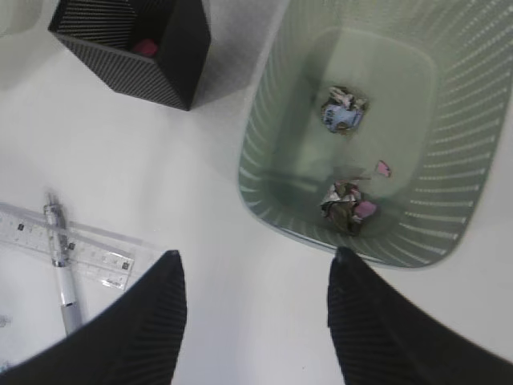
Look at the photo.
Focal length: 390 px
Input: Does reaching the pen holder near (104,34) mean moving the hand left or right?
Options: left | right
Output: left
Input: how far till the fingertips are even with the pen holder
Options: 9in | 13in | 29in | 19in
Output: 9in
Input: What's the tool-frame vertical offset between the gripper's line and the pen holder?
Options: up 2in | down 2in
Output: up 2in
